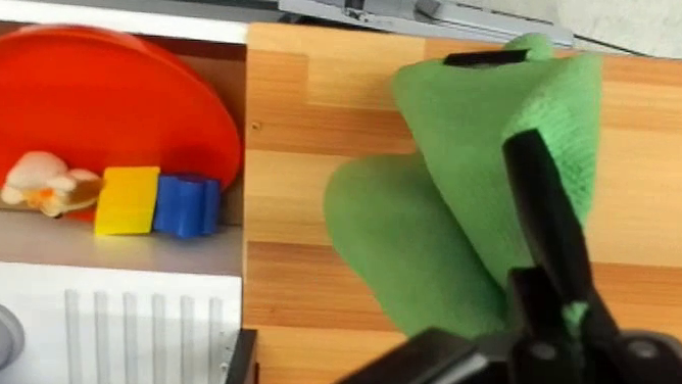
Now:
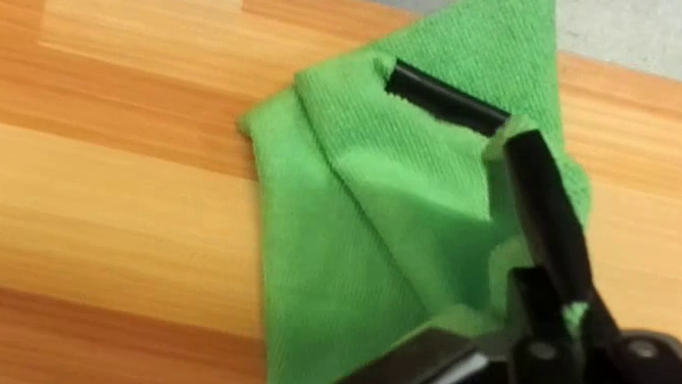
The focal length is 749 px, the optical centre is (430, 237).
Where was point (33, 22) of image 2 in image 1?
[302, 90]
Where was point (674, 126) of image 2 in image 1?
out of view
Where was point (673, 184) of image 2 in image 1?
out of view
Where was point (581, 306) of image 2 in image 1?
on the gripper
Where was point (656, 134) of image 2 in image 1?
out of view
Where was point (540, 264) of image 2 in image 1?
on the gripper
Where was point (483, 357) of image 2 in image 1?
on the gripper
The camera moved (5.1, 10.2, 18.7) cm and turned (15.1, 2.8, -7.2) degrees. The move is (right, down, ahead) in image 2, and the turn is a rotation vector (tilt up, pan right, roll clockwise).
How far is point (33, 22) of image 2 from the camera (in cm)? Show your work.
Same point in image 1: (302, 90)
Lens distortion: small
With the camera's turn undone = (302, 90) rotated by (-15.1, -2.8, 7.2) degrees = (274, 271)
Shift in y = 271 − 22 = 249 px
Pixels from centre = 271 − 237 = 34 px
Depth = (focal length × move down − pixels from centre × move ahead) ÷ shift = (749 × 10.2 − 34 × 18.7) ÷ 249 = (7639.8 − 635.8) ÷ 249 = 7004 ÷ 249 = 28.1 cm
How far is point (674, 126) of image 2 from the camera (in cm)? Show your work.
Same point in image 1: out of view, so can't triangulate
Estimated depth ≈ 30.7 cm
